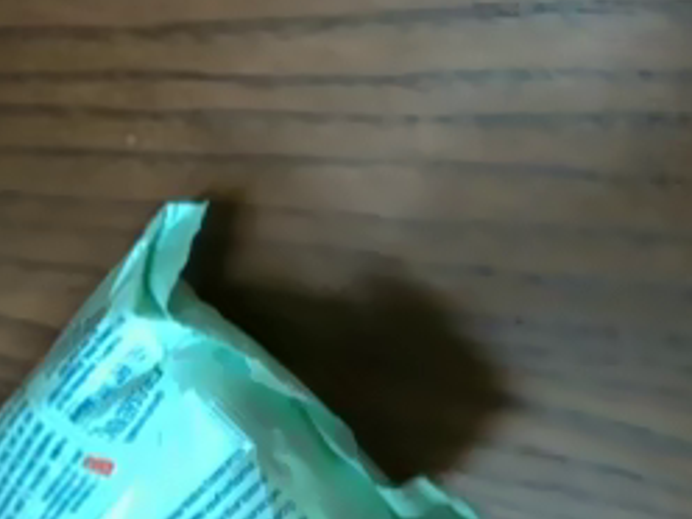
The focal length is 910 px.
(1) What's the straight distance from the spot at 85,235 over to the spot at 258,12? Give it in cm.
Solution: Approx. 5.7 centimeters.
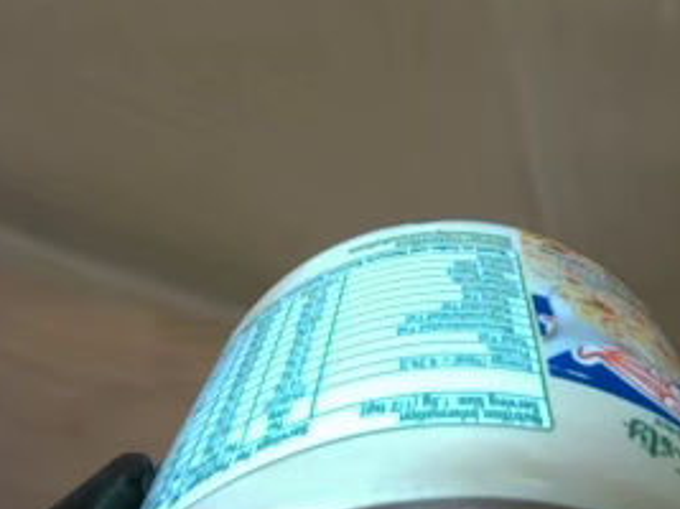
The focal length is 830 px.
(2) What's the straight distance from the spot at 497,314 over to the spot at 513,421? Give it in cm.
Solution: Approx. 1.6 centimeters.
